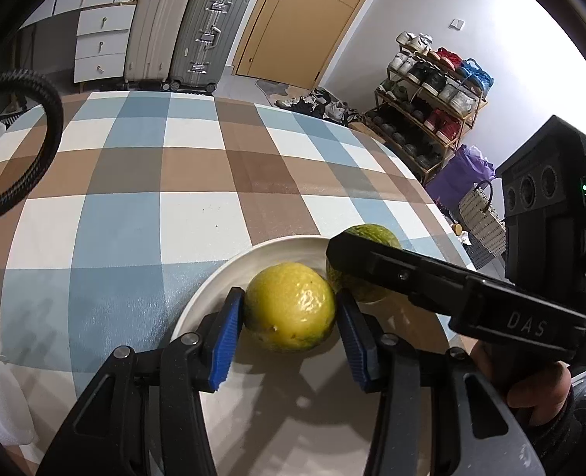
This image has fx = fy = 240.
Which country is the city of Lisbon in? Portugal
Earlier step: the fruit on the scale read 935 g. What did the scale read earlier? 935 g
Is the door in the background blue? No, it's light brown.
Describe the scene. A black gripper with blue-tipped fingers is at a round, pale plate holding yellow-green fruit, on a table with a checked cloth. A black device marked "AM" and part of a hand are on the right. Behind the table are a rack of shoes, a wooden door, a grey suitcase and white drawers.
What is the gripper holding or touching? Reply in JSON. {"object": "yellow-green fruit"}
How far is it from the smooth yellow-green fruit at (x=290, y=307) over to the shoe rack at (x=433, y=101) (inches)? 65 in.
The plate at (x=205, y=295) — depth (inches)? 4 in.
